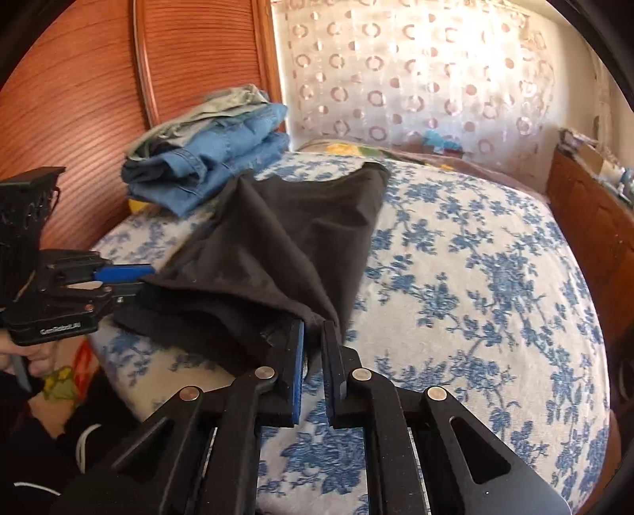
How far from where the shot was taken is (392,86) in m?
1.496

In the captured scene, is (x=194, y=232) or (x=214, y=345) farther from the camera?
(x=194, y=232)

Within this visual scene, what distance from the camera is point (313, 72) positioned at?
167.3 centimetres

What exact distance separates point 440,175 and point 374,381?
0.381 meters

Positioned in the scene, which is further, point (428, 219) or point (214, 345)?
point (428, 219)

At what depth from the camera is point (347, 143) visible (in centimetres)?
133.6

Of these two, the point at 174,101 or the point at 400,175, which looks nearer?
the point at 400,175

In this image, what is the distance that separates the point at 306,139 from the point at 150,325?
7.758 ft

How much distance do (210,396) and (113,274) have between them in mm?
171

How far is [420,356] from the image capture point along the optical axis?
137 millimetres

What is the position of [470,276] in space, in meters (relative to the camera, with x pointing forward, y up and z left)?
(0.182, -0.012, -0.141)

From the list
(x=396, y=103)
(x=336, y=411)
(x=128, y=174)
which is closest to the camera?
(x=336, y=411)

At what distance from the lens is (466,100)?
1.273 meters

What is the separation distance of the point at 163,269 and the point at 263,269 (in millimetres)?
136

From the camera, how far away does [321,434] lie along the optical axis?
10.9cm

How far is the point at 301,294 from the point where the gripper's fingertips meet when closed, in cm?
2.9

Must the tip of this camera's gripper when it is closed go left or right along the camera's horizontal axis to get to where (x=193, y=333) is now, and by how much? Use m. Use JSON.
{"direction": "left", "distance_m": 0.083}

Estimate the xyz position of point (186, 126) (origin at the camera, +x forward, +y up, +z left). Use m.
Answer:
(0.265, 0.186, 0.169)

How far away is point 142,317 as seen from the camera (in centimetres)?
16.5

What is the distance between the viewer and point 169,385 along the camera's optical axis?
134 mm

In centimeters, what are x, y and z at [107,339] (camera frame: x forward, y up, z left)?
(16.1, -7.2, 18.9)

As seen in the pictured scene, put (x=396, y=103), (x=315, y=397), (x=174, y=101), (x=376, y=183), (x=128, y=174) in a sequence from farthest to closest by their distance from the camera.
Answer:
1. (x=396, y=103)
2. (x=174, y=101)
3. (x=128, y=174)
4. (x=376, y=183)
5. (x=315, y=397)

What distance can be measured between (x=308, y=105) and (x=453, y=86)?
4.282 feet

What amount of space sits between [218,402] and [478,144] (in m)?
2.175

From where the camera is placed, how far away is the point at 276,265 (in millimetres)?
172

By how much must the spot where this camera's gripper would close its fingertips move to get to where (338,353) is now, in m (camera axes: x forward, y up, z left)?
(-0.039, 0.001, -0.010)

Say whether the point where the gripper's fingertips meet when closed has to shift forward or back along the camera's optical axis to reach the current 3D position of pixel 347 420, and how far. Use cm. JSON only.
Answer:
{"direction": "back", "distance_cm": 6.5}
